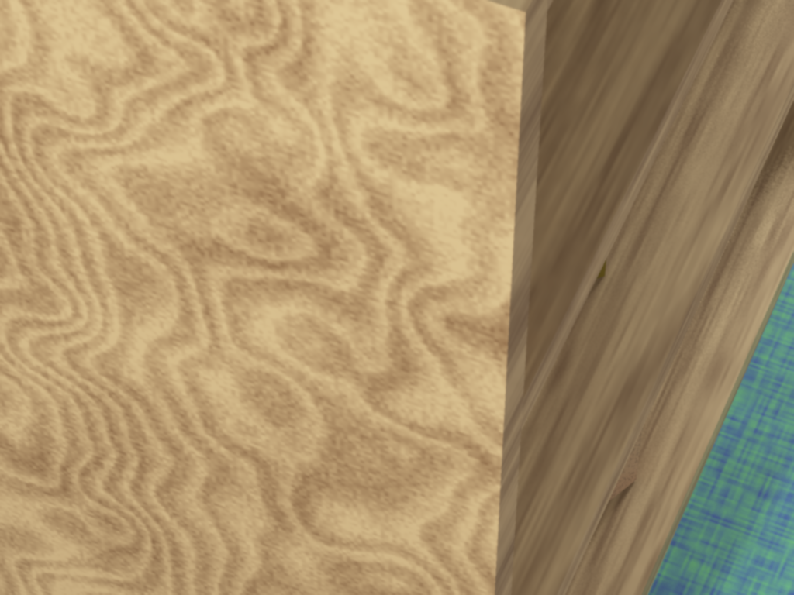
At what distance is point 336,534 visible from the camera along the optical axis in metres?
0.845

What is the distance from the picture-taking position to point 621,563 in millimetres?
1150

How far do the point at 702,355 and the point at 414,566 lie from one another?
401 mm

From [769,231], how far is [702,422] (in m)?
0.112

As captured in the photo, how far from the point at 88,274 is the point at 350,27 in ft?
0.516

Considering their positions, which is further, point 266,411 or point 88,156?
point 266,411

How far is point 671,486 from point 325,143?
49.9 centimetres

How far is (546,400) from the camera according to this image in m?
0.992

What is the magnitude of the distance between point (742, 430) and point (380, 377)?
46.4 centimetres

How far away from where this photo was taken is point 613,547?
3.790ft

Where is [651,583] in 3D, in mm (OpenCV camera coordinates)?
(105, 118, 1160)

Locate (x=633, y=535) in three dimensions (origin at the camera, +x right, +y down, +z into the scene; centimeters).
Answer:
(9.7, 9.8, 115.9)

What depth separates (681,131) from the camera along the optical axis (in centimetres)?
107.2

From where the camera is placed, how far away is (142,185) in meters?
0.753

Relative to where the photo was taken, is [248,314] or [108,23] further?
[248,314]

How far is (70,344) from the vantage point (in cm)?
82.6

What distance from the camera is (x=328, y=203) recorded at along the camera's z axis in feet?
2.379

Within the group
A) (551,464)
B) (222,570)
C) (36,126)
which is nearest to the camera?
(36,126)

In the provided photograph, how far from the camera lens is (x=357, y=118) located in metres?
0.695

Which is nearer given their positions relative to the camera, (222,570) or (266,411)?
(266,411)

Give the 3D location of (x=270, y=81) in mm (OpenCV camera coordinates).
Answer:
(-31, -53, 698)

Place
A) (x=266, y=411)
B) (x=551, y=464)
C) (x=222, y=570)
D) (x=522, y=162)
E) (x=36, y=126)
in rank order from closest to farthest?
(x=522, y=162) → (x=36, y=126) → (x=266, y=411) → (x=222, y=570) → (x=551, y=464)

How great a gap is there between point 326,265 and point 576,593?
426mm
